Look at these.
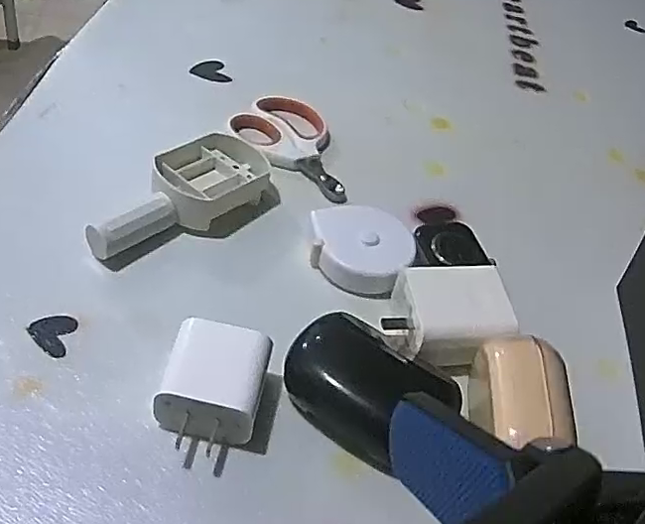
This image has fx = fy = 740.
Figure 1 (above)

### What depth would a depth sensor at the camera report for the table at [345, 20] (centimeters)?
The camera is 59.6 cm from the table at [345, 20].

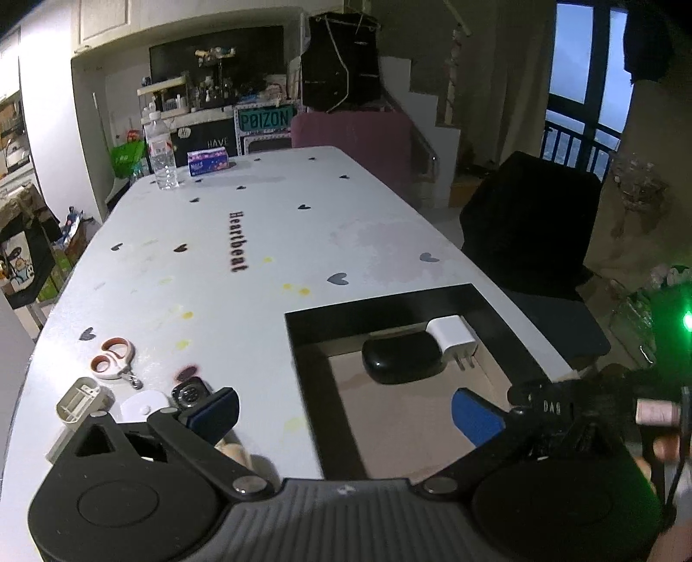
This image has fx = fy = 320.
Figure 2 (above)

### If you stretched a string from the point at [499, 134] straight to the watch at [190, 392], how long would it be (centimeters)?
About 300.7 cm, straight-line.

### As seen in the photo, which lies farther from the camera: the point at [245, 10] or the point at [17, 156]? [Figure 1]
I think the point at [245, 10].

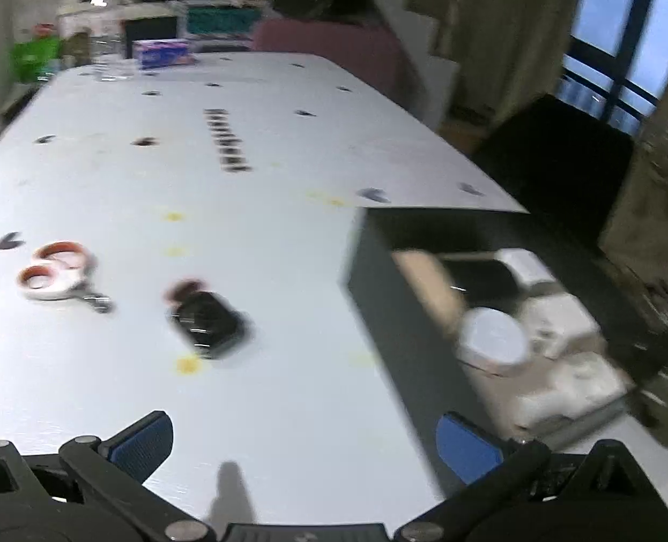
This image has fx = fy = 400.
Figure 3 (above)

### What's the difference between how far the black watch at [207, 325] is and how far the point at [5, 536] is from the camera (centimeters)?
19.6 cm behind.

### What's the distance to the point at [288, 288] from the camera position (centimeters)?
About 28.7 cm from the camera.

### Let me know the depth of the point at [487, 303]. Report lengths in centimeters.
Estimated at 28.9 cm.

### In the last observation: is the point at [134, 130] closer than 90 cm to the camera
yes

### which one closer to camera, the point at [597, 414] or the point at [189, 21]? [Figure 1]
The point at [597, 414], it seems.

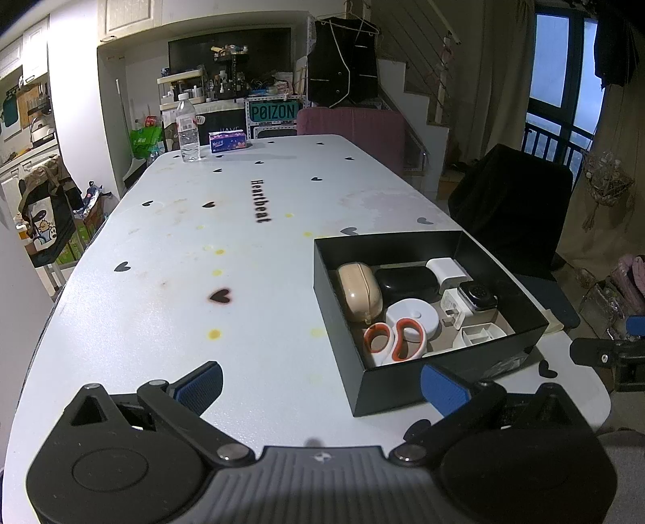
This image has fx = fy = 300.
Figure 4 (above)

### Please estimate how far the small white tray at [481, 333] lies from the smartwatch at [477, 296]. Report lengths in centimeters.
Just about 4.1 cm.

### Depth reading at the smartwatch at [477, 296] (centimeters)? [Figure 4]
Its depth is about 29.6 cm.

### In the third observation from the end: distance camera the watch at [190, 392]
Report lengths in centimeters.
The watch at [190, 392] sits about 27.8 cm away.

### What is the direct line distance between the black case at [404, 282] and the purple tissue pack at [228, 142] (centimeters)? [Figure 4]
roughly 81.5 cm

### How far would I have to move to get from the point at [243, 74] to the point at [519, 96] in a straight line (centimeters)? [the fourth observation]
230.1 cm

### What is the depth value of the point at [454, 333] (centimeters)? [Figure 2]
It's roughly 32.4 cm from the lens.

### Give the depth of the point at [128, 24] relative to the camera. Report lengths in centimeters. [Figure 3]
145.4 cm from the camera.

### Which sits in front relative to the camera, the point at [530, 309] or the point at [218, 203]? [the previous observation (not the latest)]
Pretty sure it's the point at [530, 309].

